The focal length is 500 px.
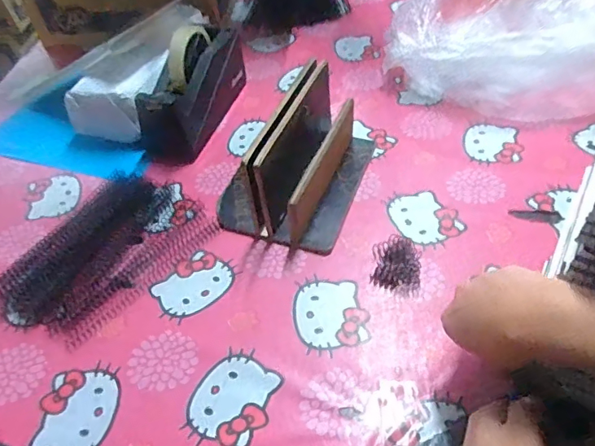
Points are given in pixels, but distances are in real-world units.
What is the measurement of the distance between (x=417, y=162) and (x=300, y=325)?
0.915 ft

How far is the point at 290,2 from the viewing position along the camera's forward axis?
3.125 feet

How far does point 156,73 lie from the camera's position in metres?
0.700

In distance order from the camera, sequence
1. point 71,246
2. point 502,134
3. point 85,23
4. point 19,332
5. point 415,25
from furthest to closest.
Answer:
point 85,23, point 415,25, point 502,134, point 71,246, point 19,332

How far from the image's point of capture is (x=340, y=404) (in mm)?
443

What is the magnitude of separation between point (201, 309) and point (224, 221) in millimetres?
120

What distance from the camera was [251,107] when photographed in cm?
75.6

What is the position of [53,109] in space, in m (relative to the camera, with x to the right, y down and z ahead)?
(-0.384, -0.178, 0.779)

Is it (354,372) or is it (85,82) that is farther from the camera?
(85,82)

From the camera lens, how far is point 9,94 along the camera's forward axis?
843 millimetres

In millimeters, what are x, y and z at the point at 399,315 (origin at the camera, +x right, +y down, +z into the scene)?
(102, 92, 496)

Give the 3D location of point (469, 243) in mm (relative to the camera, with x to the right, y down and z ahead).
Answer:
(191, 23, 552)

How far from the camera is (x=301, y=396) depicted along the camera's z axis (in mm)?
453

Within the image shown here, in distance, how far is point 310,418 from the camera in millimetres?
438

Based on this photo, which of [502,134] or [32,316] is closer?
[32,316]

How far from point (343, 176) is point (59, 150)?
41.6cm

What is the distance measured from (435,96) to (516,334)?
48.8cm

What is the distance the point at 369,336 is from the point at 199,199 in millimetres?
280

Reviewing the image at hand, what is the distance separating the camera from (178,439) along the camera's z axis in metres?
0.434

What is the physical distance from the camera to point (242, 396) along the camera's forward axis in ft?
1.497

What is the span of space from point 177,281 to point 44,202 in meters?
0.247

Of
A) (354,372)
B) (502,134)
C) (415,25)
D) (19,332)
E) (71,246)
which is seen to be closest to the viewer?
(354,372)

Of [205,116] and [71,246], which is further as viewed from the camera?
[205,116]
